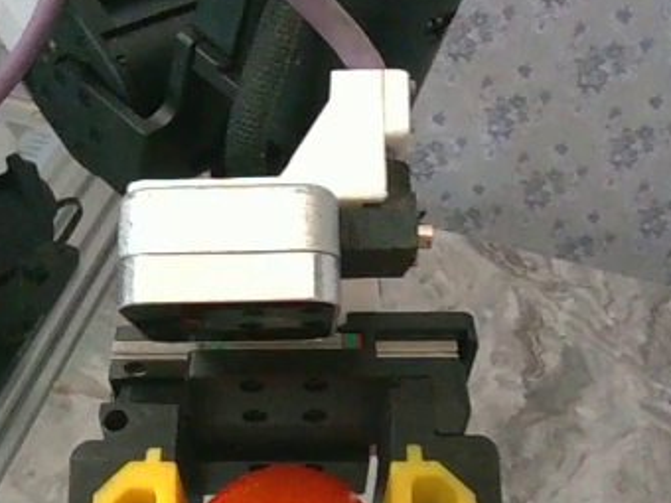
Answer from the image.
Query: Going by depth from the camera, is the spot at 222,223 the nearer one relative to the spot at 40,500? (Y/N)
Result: Y
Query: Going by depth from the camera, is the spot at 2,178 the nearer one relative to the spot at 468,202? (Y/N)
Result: Y
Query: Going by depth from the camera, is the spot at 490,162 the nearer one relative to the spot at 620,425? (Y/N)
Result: N
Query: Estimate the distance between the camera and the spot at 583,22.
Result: 0.666 m
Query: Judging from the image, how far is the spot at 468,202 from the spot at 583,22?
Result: 0.202 m
